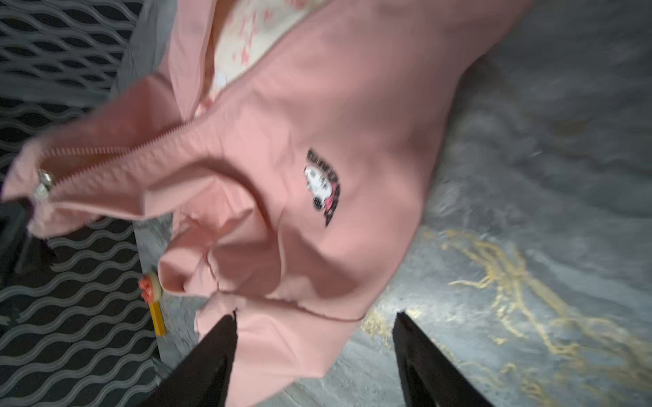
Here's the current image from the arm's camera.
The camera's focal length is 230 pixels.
**how much left or right till im lined up with the jacket at (352, 105)**
2.7 cm right.

**by how far is the jacket at (352, 105) above or below the gripper axis in the wrist cam image**
7.1 cm up.

**How far in the gripper's pointing direction does the jacket at (352, 105) lie beyond the fingertips?**
9.7 cm.

